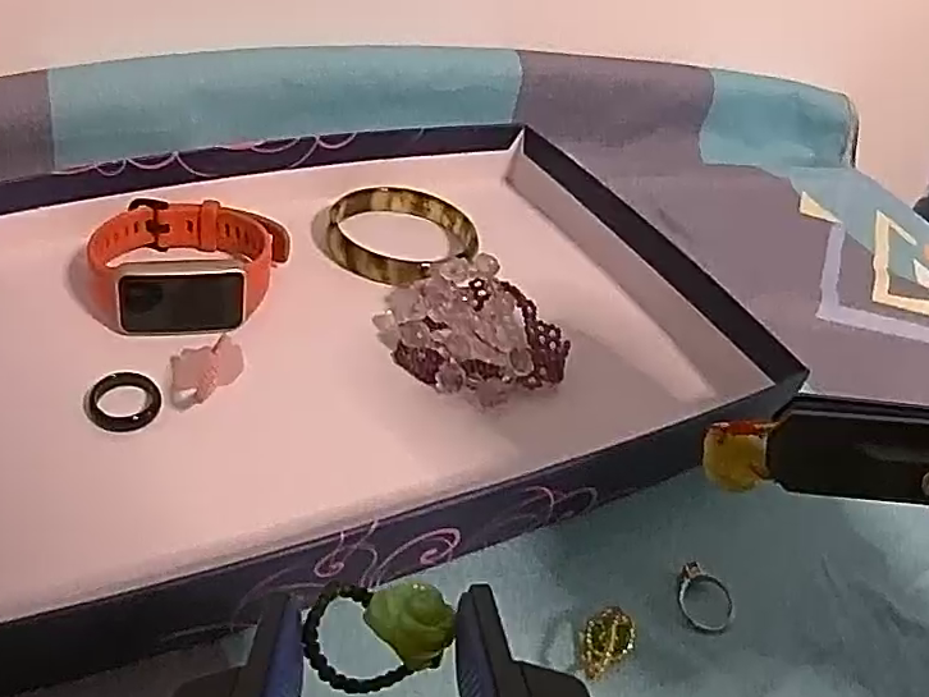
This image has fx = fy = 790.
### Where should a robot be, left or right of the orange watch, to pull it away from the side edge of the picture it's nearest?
right

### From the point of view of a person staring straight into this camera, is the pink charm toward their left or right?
right

